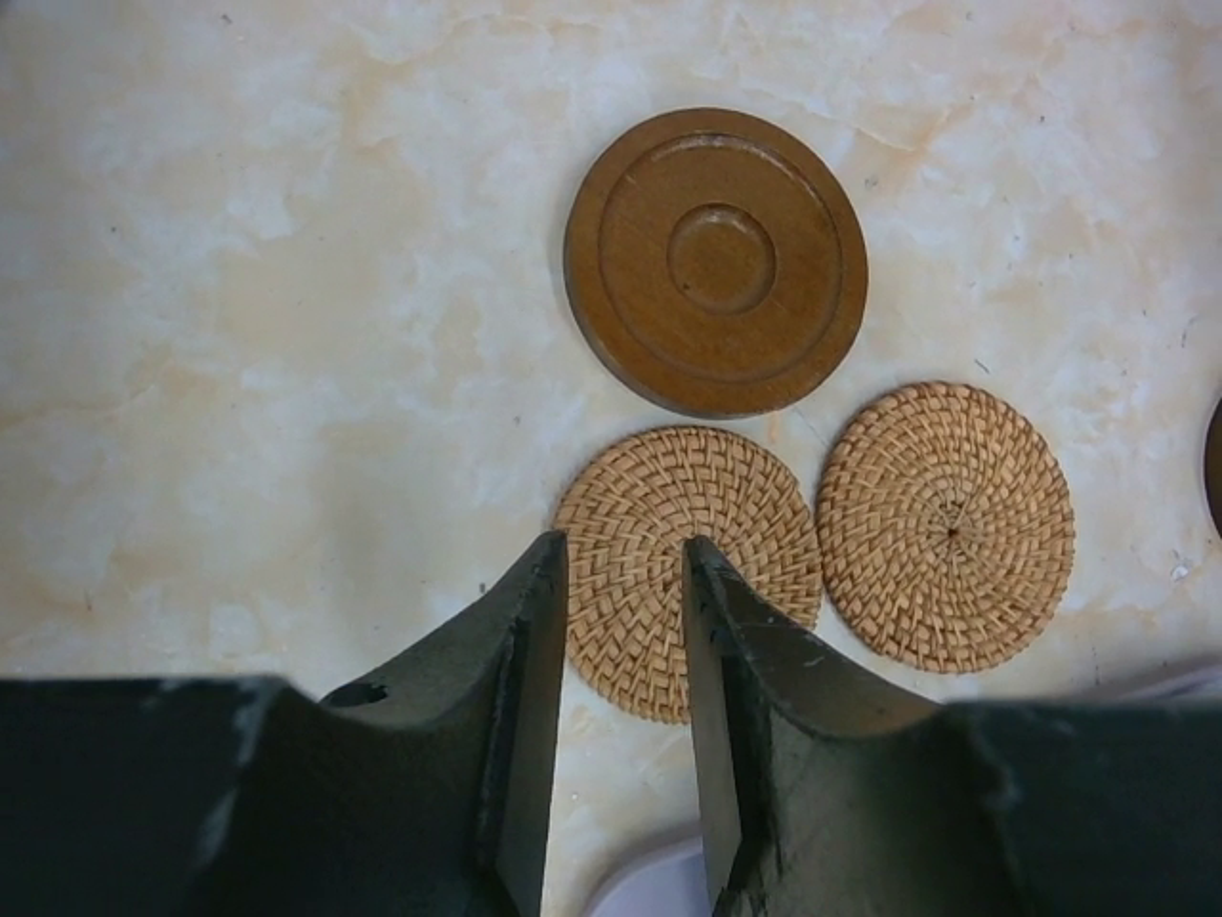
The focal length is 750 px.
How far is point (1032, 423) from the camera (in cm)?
28.9
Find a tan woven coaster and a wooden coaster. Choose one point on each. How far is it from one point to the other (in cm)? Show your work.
Tan woven coaster: at (944, 495), depth ~ 27.2 cm
Wooden coaster: at (715, 247), depth ~ 26.2 cm
Offset across the image ~ 12.3 cm
Depth offset = 27.2 - 26.2 = 1.0 cm
Distance = sqrt(offset across the image**2 + depth offset**2) = sqrt(12.3**2 + 1.0**2) = 12.3 cm
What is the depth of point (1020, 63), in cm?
30.4
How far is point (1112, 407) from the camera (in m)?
0.298
